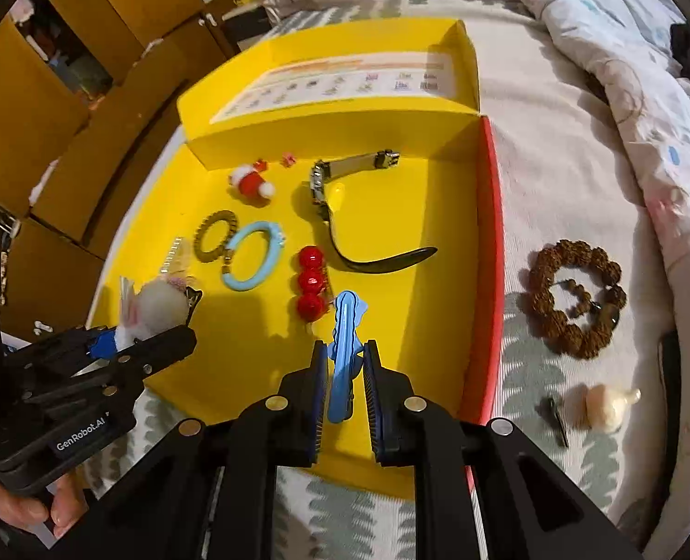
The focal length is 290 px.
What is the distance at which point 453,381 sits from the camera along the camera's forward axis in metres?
0.15

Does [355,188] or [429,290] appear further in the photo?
[355,188]

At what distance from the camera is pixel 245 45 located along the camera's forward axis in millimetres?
1066

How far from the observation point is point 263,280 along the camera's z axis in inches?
8.31

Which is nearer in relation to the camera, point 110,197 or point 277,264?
point 277,264

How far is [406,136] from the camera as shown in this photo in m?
0.22

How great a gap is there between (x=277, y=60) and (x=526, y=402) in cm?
56.1

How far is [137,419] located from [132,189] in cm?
92.0

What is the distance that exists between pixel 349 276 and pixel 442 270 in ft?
0.21

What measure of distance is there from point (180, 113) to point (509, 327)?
0.39 m

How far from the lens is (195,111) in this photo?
27.0 cm

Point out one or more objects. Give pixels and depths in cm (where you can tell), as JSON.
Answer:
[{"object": "brown bead bracelet", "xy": [576, 297]}, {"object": "rumpled duvet", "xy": [627, 98]}, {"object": "blue hair clip", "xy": [345, 347], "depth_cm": 11.5}, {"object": "small black clip", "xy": [558, 417], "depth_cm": 12.9}, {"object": "cream pompom clip", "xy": [601, 407]}]

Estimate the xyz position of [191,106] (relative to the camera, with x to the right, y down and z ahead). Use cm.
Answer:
(-18.6, -20.9, 26.2)

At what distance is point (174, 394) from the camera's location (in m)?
0.17

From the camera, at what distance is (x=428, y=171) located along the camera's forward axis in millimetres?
226

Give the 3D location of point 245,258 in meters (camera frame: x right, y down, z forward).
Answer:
(-0.085, -0.018, 0.233)

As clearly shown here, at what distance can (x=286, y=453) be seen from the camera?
0.201 ft

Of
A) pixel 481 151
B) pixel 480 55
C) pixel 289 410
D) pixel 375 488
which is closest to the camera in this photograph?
pixel 289 410
